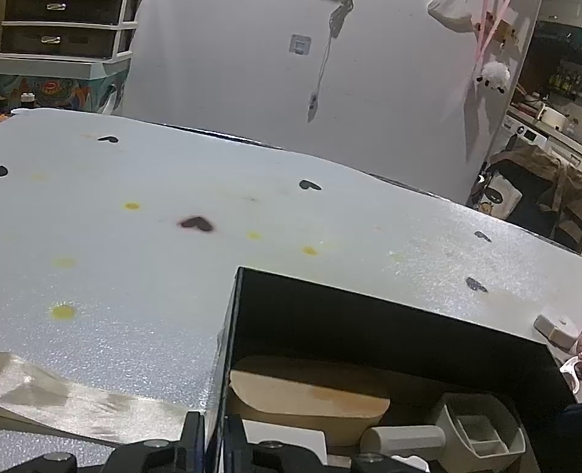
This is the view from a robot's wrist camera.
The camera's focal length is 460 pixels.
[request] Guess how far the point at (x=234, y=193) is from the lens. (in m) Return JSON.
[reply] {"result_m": 0.474}
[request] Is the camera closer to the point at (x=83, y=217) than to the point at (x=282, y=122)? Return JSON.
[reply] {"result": true}
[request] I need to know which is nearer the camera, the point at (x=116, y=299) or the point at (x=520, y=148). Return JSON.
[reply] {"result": "point at (x=116, y=299)"}
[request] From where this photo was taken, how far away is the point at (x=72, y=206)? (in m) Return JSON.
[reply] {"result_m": 0.368}
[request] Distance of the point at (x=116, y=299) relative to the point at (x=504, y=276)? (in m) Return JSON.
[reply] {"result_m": 0.443}
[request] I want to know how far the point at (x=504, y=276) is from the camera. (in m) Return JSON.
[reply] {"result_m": 0.513}
